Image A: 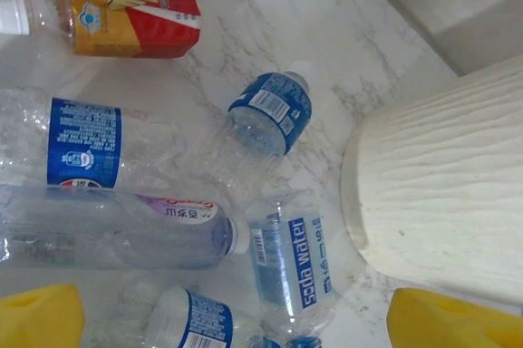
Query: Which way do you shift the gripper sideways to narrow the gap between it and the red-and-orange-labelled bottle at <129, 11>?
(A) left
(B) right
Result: A
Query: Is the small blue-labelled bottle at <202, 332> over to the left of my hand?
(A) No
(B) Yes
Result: B
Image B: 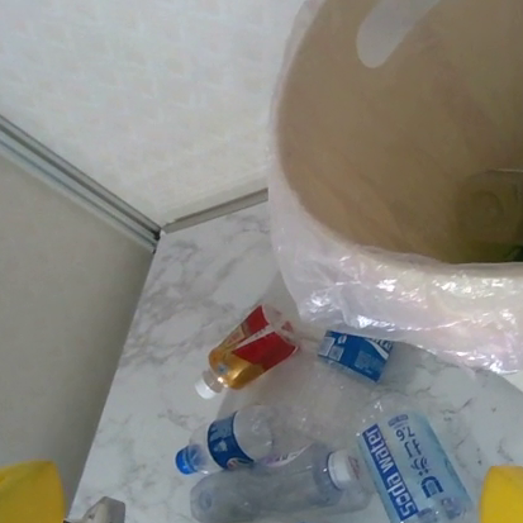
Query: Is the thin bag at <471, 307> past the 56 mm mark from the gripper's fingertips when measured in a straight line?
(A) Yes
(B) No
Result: A
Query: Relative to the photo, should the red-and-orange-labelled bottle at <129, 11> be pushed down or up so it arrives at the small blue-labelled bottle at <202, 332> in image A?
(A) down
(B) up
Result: A
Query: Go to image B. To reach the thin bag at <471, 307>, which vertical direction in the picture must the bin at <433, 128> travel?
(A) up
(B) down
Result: B
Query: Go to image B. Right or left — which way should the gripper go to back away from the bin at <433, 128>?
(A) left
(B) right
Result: A
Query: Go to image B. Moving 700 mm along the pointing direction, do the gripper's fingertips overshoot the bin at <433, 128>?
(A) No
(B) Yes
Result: B
